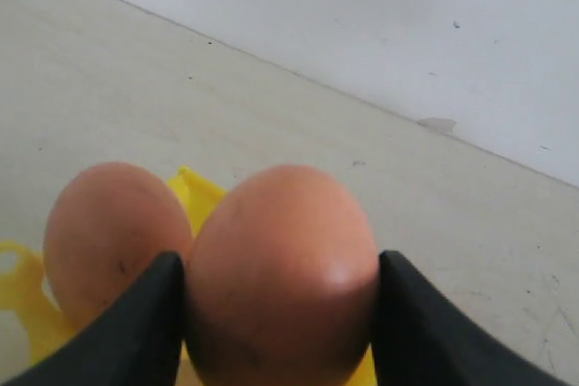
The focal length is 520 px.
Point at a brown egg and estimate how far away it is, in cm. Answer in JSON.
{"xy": [282, 264], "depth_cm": 9.2}
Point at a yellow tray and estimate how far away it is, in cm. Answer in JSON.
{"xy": [15, 291], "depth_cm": 14.7}
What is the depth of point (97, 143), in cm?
26.2
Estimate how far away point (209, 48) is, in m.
0.353
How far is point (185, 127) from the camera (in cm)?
28.3
